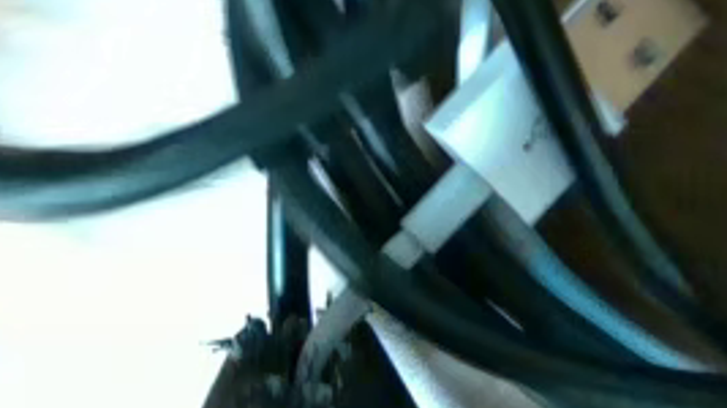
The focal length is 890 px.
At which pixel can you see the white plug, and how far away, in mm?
(630, 31), 91 mm

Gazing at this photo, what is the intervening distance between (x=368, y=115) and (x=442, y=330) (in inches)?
0.99

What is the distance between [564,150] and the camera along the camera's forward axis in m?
0.095

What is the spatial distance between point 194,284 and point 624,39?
6.3 centimetres

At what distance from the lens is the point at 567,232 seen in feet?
0.338

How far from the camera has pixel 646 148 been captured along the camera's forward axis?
0.326ft

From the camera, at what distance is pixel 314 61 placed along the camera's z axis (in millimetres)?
97

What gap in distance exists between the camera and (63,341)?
0.128 metres

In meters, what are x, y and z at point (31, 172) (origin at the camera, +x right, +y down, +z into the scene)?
(-0.046, -0.004, 0.118)

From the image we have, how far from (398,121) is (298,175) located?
0.013 metres

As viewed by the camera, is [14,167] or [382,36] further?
[14,167]

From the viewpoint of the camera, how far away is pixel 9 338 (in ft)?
0.427

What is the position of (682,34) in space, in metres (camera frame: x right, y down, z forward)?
(0.032, -0.017, 0.091)

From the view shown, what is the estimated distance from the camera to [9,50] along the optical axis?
111mm

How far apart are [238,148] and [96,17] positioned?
26 millimetres

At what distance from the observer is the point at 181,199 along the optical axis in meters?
0.114

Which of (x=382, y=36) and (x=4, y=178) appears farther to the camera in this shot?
(x=4, y=178)
